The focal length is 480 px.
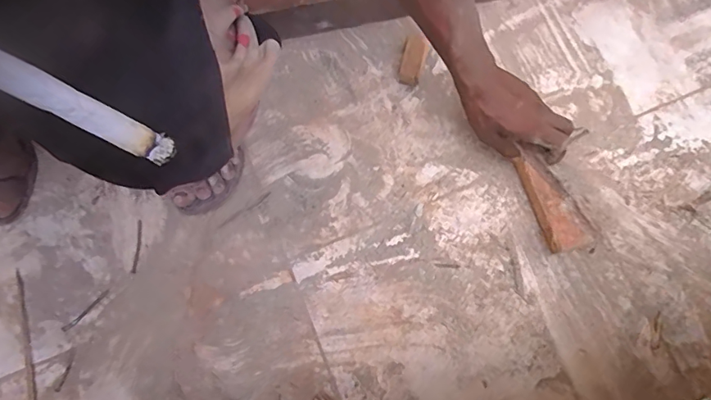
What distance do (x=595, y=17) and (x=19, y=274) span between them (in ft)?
2.846

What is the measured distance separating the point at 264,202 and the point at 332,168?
10.2 centimetres

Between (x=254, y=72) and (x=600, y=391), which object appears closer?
(x=254, y=72)

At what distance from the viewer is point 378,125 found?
2.188ft

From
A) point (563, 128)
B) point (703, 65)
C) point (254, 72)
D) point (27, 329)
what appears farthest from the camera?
point (703, 65)

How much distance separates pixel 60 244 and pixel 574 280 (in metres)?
0.673

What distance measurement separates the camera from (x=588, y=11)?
27.38 inches

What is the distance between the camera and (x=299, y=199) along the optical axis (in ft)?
2.125

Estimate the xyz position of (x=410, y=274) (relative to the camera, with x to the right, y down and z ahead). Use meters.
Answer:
(0.072, 0.097, 0.625)

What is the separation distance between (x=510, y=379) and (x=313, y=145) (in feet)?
1.300

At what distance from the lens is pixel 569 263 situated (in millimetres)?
619

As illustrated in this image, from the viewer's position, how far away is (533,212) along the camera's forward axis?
0.635m

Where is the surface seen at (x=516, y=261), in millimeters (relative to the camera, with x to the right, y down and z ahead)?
(210, 80, 626)

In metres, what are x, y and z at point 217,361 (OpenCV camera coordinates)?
(-0.173, 0.201, 0.600)

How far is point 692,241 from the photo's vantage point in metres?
0.622

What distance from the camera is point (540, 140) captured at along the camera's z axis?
56.1 centimetres

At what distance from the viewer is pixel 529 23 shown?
69.6 centimetres

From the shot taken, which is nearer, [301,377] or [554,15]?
[301,377]

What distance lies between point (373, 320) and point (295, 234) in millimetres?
152

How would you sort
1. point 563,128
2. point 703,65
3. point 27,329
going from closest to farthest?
point 563,128, point 27,329, point 703,65

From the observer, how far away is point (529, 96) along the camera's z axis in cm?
56.5

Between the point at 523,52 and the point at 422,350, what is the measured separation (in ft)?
1.441

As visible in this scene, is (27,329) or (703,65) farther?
(703,65)
